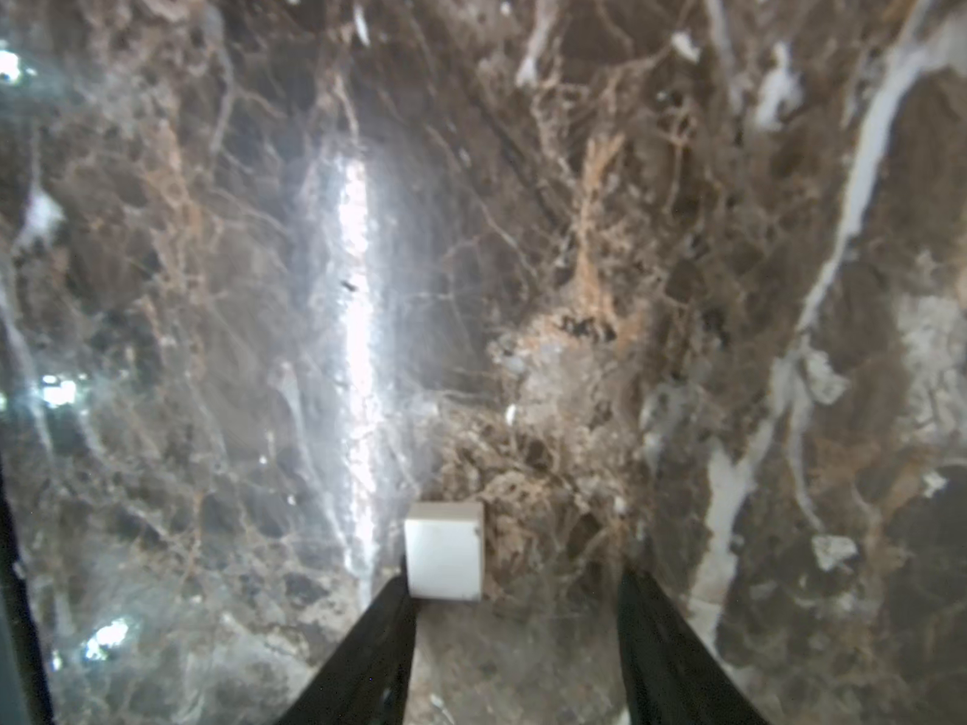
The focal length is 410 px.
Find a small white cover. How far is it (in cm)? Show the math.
Location: (443, 549)
Edges: (444, 501), (444, 600)
Size in pixels = 600 - 501 = 99 px
Physical size ≈ 2.3 cm
Distance = focal length * physical size / size in pixels = 410 * 2.3 / 99 = 9.5 cm
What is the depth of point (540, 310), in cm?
8.4
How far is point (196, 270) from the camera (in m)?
0.08
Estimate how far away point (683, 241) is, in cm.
8.1
